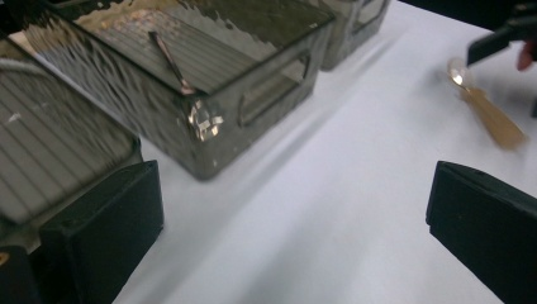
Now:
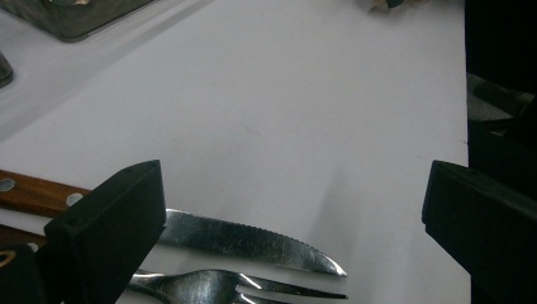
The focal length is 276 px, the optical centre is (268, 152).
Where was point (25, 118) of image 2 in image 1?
[173, 280]
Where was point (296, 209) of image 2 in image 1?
out of view
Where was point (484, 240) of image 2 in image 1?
on the gripper
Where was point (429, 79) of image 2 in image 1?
out of view
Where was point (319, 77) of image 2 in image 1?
hidden
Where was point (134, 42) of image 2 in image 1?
[259, 180]
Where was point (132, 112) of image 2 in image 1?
[263, 277]
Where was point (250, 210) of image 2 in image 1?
out of view
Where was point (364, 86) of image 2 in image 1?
hidden
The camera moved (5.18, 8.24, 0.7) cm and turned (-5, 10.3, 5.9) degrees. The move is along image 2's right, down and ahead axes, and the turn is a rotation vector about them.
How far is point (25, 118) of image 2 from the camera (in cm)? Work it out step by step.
Same point in image 1: (173, 280)
Lens distortion: small
With the camera's turn undone = (173, 280) rotated by (5, -10.3, -5.9) degrees = (132, 272)
Disparity in y = 272 − 118 = 154 px
Pixels from centre = 272 − 152 = 120 px
Depth = (focal length × move down − pixels from centre × move ahead) ÷ disparity = (276 × 8.24 − 120 × 0.7) ÷ 154 = (2274.24 − 84) ÷ 154 = 2190.24 ÷ 154 = 14.2 cm
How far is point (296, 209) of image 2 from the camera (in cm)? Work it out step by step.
Same point in image 1: out of view, so can't triangulate
Depth ≈ 13.8 cm
